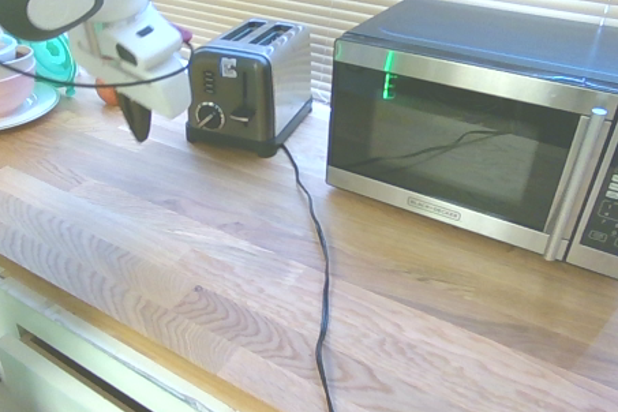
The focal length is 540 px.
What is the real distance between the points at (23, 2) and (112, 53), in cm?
13.3
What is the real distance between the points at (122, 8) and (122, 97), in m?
0.16
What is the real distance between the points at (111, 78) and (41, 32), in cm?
17.6
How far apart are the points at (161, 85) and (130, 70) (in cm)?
6.7
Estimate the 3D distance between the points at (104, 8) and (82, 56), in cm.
15.2
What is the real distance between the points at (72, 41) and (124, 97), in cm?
9.8
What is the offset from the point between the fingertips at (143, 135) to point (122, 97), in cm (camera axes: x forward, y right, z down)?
-5.1, -1.7, -5.0
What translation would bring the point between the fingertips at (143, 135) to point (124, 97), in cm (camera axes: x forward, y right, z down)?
-5.7, -1.2, -4.9
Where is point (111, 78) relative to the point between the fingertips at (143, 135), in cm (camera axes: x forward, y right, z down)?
-7.9, -2.3, -7.1
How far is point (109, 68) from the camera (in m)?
0.69
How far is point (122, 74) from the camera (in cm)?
68.2
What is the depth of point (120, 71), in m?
0.68
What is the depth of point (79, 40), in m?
0.71
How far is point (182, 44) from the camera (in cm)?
63.5
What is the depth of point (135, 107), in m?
0.72
